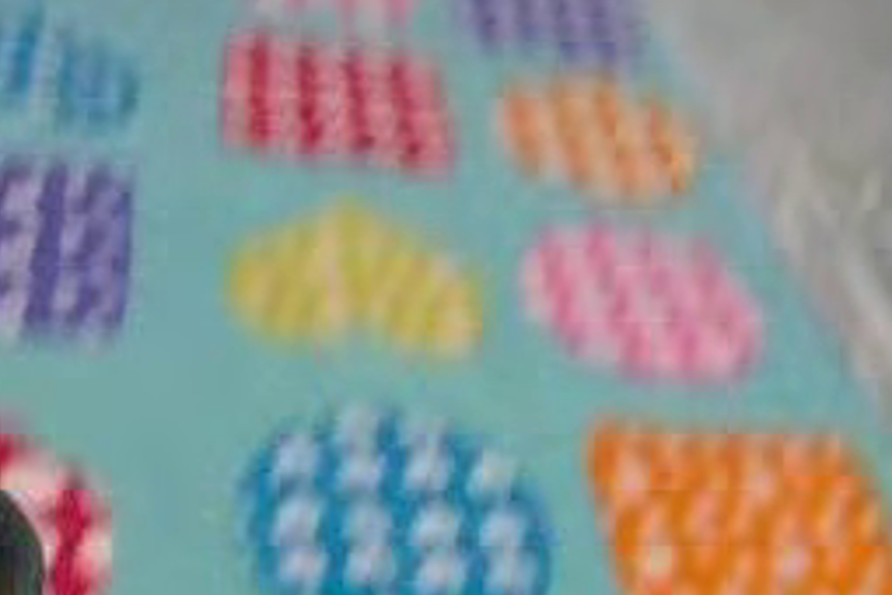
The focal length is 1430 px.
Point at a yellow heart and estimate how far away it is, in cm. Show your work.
Pixel: (341, 271)
Edge pixels: (234, 261), (477, 288)
Span in pixels = sqrt((477 - 234)^2 + (288 - 261)^2) = 244 px
True span: about 12.1 cm
Distance = focal length * true span / span in pixels = 1430 * 12.1 / 244 = 70.9 cm
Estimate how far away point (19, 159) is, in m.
0.717
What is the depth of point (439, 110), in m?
0.840
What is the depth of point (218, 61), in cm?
82.9
